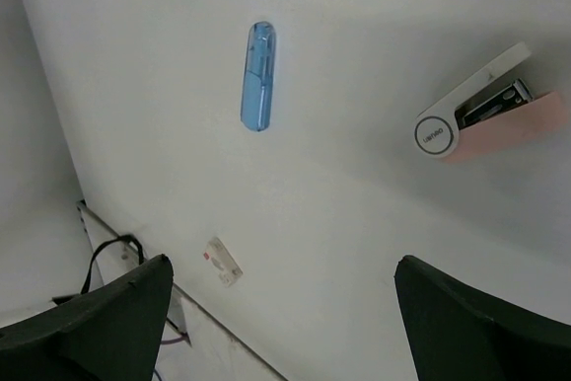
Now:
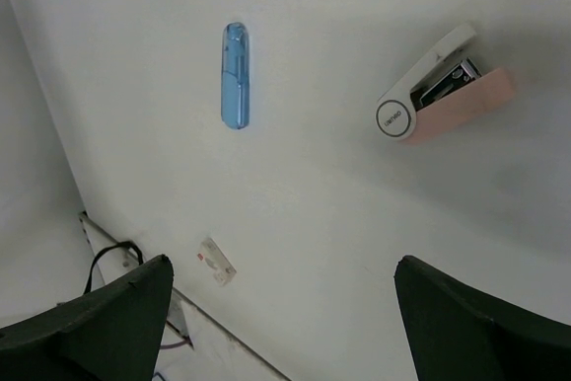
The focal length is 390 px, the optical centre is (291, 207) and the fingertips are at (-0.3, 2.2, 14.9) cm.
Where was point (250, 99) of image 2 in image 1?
[272, 100]
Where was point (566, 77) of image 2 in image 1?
out of view
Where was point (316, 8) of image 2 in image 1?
[354, 12]
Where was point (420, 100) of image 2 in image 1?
[463, 118]
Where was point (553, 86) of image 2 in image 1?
out of view
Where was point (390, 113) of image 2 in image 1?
[430, 129]
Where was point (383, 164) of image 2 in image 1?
[413, 179]
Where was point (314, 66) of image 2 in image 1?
[346, 73]
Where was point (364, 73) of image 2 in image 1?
[401, 84]
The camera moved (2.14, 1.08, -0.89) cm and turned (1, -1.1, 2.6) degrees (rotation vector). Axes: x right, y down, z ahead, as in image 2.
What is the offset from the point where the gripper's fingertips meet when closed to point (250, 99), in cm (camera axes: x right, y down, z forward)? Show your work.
In image 1: (272, 100)
Lens distortion: small
With the camera's turn undone = (272, 100) rotated by (-1, 1.1, -2.6) degrees = (275, 108)
Shift in x = 275 - 250 = 25 px
Pixels from centre = 275 - 291 = -16 px
Depth = (focal length * move right - pixels from centre * move ahead) / shift = (390 * 2.14 - (-16) * (-0.89)) / 25 = (834.6 - 14.24) / 25 = 820.36 / 25 = 32.8 cm
Right of the camera = (x - centre x) * depth / focal length = (250 - 291) * 32.8 / 390 = -3.4 cm
Down from the camera = (y - centre y) * depth / focal length = (99 - 207) * 32.8 / 390 = -9.1 cm
From the fingertips = (right, down, depth) - fingertips = (-3.4, -9.1, 32.8) - (-0.3, 2.2, 14.9) = (-3.1, -11.3, 17.9) cm
Would the fingertips close on that exact spot? no
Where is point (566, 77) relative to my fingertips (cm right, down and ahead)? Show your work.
In image 1: out of view, so can't triangulate
Depth by eye ≈ 17.2 cm
Right of the camera ≈ 12.4 cm
Down from the camera ≈ -5.8 cm
From the fingertips = (right, down, depth) - fingertips = (12.4, -5.8, 17.2) - (-0.3, 2.2, 14.9) = (12.7, -8.0, 2.3) cm
Would the fingertips close on that exact spot? no
